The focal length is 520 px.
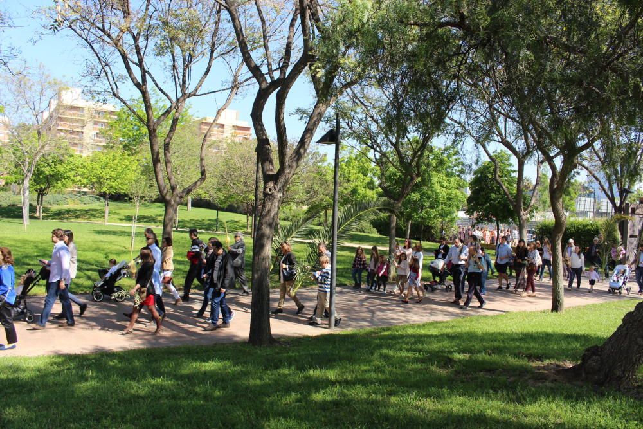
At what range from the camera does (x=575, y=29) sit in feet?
27.2

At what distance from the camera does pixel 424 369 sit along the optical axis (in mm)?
6215

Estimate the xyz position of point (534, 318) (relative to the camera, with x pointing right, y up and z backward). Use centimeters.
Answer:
(441, -215, -1070)

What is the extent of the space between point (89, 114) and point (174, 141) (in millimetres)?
6383

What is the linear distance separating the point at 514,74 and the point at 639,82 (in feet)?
6.03

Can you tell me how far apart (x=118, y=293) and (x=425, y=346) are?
5661mm

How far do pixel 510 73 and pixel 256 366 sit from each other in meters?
6.14

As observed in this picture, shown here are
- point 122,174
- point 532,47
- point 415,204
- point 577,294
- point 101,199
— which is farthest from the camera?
point 101,199

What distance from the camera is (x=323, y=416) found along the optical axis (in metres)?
4.66

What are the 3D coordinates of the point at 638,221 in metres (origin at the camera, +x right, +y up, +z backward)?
(14.47, -0.32, -23.59)

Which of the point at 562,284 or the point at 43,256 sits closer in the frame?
the point at 562,284

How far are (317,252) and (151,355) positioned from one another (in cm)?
576

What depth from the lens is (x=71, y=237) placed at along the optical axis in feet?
33.0

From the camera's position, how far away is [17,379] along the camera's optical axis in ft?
19.1

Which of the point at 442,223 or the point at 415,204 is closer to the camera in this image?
the point at 415,204

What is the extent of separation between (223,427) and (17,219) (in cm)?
4521

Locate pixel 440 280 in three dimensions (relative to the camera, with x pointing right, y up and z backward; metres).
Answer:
(3.69, -2.03, -15.98)

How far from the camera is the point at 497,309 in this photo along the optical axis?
13047 millimetres

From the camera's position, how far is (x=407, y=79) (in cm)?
892

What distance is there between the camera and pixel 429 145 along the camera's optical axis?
17734 mm

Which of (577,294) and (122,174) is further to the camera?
(122,174)

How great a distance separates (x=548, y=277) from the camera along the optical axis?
867 inches

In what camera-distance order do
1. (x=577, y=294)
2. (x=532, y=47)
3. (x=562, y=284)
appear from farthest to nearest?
(x=577, y=294) → (x=562, y=284) → (x=532, y=47)
